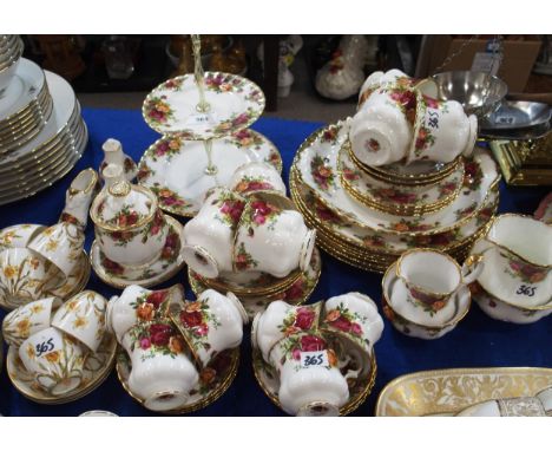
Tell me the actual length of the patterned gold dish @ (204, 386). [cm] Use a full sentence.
The real-world length of the patterned gold dish @ (204, 386) comes to approximately 13.1 centimeters.
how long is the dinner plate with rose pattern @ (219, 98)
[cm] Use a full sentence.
Taking its longest dimension, the dinner plate with rose pattern @ (219, 98) measures about 16.2 centimeters.
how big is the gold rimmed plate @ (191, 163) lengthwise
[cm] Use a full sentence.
Along its longest axis, the gold rimmed plate @ (191, 163) measures 19.9 centimeters.
